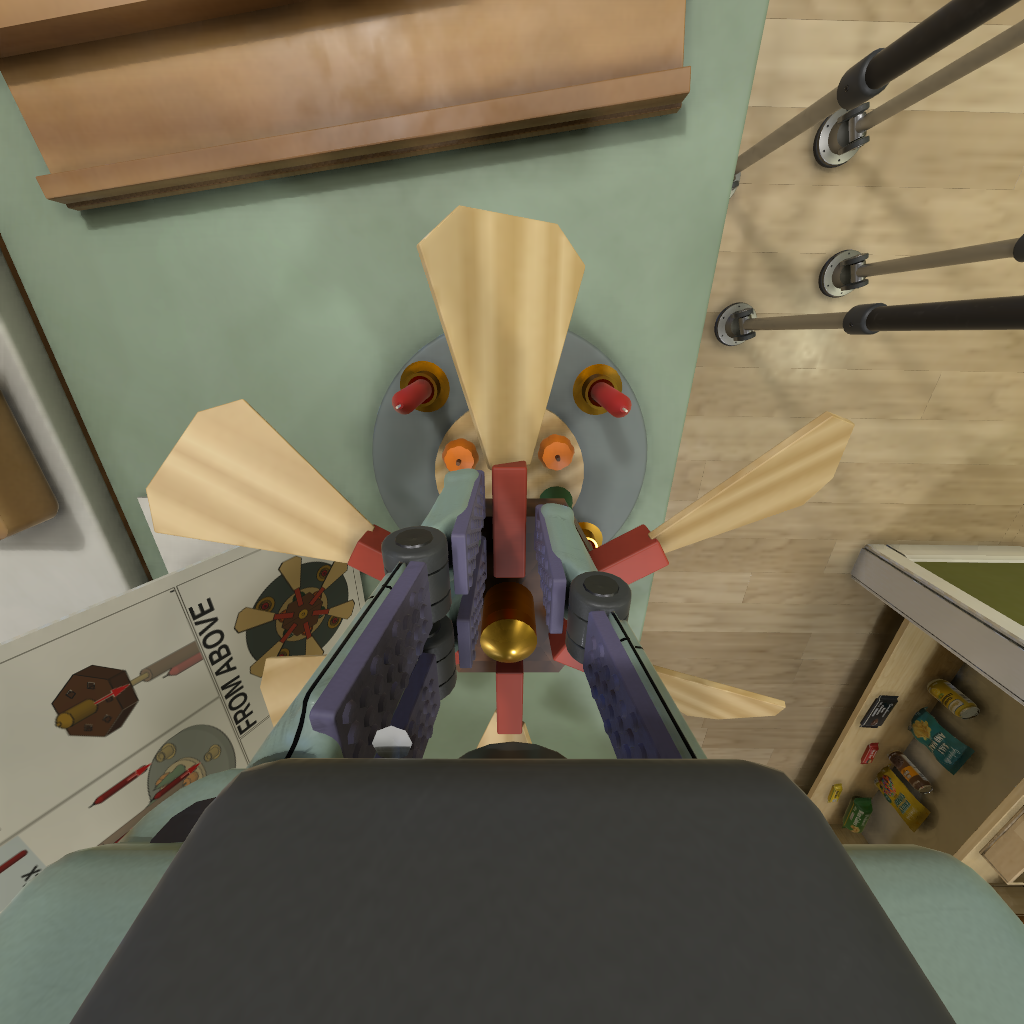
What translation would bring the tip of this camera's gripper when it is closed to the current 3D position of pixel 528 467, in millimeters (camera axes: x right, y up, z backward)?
(14, 48, -185)

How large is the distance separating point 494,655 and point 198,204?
361 millimetres

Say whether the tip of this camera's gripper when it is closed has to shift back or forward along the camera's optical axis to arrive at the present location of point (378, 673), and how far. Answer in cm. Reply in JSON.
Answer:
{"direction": "back", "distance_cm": 7.0}

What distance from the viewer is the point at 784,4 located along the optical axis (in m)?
0.76

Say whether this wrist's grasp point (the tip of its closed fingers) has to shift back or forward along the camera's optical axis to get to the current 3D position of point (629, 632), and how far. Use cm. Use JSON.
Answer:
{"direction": "back", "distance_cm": 4.3}

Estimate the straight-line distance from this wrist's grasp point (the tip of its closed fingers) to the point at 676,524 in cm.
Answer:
6.3

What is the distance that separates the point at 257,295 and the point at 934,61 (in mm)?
1366

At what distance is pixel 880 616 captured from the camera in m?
1.39

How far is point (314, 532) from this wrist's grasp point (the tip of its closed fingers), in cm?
7.6

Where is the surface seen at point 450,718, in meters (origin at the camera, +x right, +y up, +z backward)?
(-0.077, -0.257, -0.496)

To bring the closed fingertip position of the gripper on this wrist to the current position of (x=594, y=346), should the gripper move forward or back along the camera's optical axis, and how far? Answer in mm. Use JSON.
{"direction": "forward", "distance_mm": 164}

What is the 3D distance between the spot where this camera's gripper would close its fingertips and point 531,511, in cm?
3.3

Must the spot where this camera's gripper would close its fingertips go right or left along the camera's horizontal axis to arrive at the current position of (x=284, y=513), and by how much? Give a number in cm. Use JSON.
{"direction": "left", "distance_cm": 8.4}

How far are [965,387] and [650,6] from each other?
1.41m

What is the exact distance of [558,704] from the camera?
0.49 m

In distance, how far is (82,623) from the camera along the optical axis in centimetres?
22.3

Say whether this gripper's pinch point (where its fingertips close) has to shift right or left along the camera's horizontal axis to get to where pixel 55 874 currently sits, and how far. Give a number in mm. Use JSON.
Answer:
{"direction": "left", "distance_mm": 38}

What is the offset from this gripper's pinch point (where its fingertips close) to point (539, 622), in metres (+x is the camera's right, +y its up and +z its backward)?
(0.013, -0.037, -0.048)

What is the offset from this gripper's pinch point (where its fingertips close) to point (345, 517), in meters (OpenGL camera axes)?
(-0.063, 0.011, -0.020)

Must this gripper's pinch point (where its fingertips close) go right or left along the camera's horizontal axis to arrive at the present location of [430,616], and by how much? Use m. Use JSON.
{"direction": "left", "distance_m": 0.018}
